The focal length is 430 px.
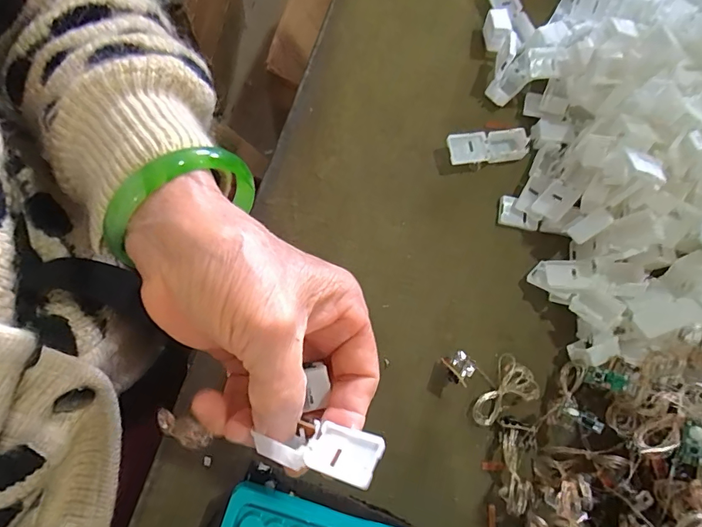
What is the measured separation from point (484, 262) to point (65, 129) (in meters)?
0.249

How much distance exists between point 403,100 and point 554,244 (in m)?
0.144

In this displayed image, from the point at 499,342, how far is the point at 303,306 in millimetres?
152

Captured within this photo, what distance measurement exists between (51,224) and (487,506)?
0.311 meters

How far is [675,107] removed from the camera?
0.258m

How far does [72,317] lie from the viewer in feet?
0.842

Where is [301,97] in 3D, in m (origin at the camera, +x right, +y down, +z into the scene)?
(-0.034, -0.113, 0.296)

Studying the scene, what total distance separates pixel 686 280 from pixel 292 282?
0.246 meters

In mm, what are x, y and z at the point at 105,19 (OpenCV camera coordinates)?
(-129, -128, 228)

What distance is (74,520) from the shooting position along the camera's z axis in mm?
270

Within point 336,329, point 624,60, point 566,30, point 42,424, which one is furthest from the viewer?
point 566,30

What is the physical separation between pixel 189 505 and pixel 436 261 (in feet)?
0.657

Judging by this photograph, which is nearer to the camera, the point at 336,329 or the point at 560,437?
the point at 336,329

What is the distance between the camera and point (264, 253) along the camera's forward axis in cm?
17.5

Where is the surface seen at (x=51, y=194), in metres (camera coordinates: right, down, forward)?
(-0.190, -0.043, 0.275)

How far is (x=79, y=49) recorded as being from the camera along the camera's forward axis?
215mm

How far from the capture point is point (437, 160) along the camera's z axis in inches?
11.72

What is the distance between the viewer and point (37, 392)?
0.238 meters

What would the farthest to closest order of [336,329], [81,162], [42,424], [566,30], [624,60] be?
[566,30]
[624,60]
[42,424]
[81,162]
[336,329]

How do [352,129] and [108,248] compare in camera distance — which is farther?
[352,129]

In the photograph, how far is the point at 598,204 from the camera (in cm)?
26.1

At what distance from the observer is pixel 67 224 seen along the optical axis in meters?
0.274
